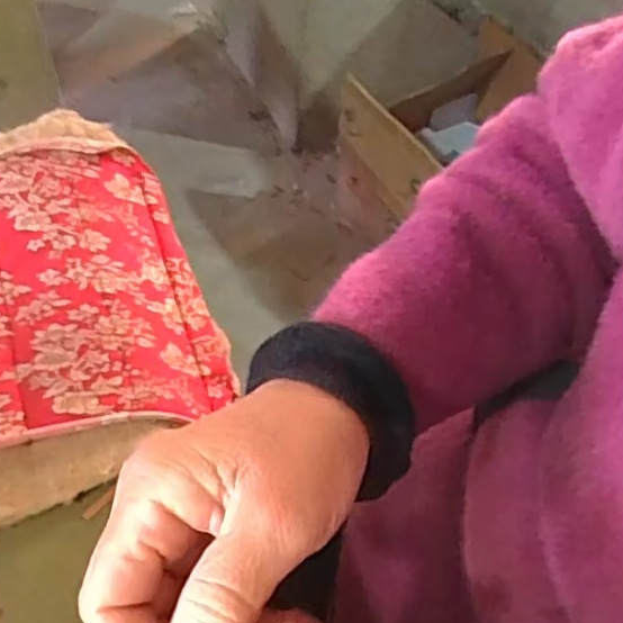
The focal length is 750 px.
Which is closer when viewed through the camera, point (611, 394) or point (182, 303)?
point (611, 394)

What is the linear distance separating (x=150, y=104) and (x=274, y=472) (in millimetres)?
1436

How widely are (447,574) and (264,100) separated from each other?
120.8 cm

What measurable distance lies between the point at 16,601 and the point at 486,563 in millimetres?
232

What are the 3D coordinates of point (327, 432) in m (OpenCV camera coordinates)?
(0.005, 0.040, 0.247)

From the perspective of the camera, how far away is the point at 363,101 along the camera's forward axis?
3.639ft

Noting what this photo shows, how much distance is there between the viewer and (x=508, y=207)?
0.334m

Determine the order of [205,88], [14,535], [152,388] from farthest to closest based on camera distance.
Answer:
[205,88], [152,388], [14,535]

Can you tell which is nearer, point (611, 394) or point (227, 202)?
point (611, 394)

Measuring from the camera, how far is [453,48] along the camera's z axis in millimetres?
1333

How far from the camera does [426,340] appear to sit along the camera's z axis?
0.290 meters

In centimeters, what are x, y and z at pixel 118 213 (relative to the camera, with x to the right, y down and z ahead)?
(-11.5, -5.8, 44.2)

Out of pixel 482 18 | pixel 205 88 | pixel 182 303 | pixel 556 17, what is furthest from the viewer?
pixel 205 88

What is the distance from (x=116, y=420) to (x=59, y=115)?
0.219 metres

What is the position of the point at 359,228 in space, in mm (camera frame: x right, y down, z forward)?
(80, -142, 1327)

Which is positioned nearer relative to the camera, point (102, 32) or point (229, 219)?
point (229, 219)

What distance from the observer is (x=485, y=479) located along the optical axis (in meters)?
0.404

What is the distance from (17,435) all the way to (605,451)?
25.0 centimetres

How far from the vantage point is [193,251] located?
4.274 ft

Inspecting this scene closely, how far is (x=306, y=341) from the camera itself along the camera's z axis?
0.280 meters

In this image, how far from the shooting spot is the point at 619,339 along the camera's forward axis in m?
0.289

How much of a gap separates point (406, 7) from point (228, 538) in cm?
118.8

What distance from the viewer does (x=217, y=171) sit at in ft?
4.718
